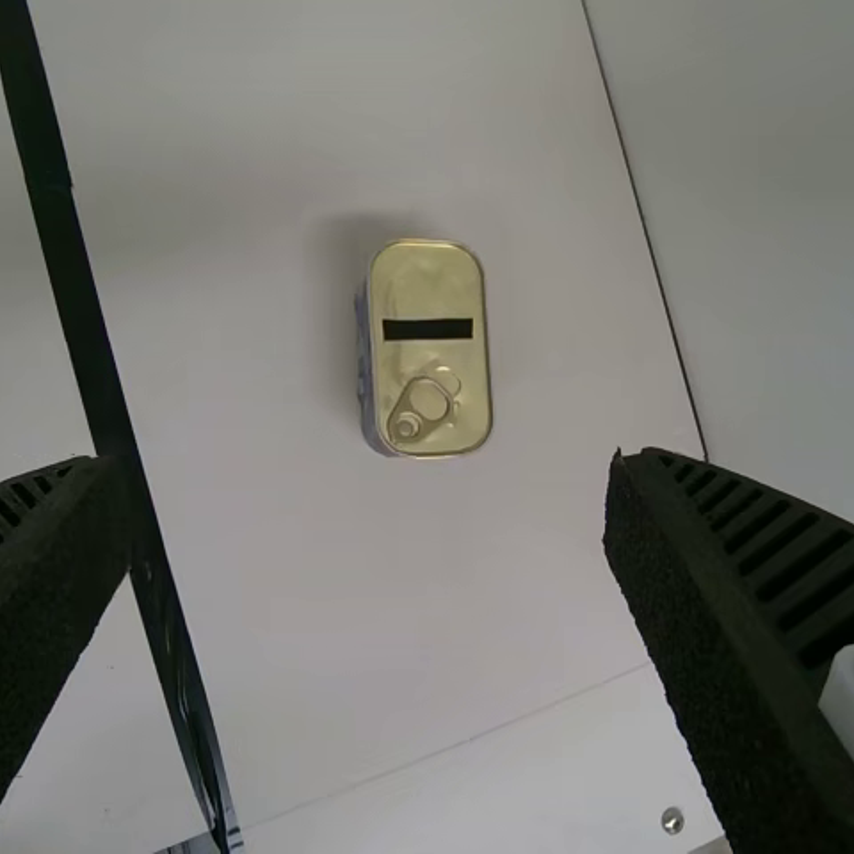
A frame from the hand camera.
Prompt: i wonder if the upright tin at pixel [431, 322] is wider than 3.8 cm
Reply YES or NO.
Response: YES

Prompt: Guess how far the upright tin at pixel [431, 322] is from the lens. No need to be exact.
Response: around 0.32 m

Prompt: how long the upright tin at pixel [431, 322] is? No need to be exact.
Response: around 0.10 m

